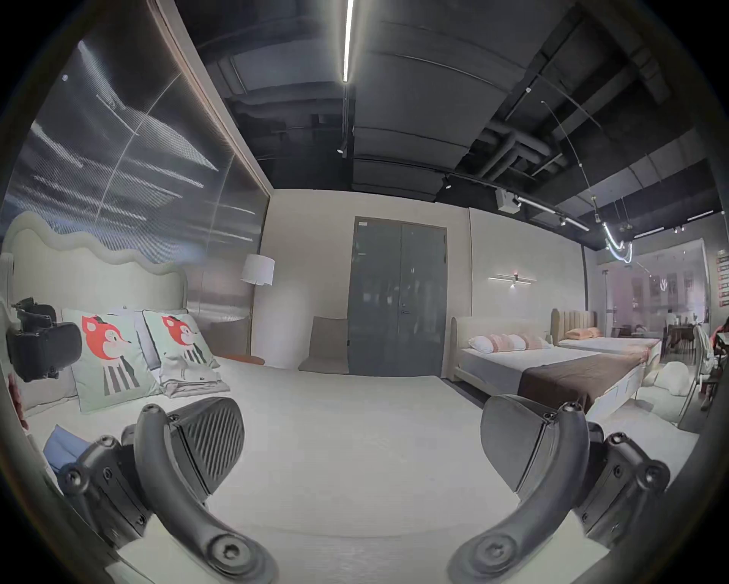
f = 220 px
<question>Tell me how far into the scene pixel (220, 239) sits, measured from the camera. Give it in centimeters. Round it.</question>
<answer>Roughly 190 centimeters.</answer>
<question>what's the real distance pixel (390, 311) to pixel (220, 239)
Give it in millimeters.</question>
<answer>Roughly 2324 millimeters.</answer>
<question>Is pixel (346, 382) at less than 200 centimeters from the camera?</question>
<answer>Yes.</answer>
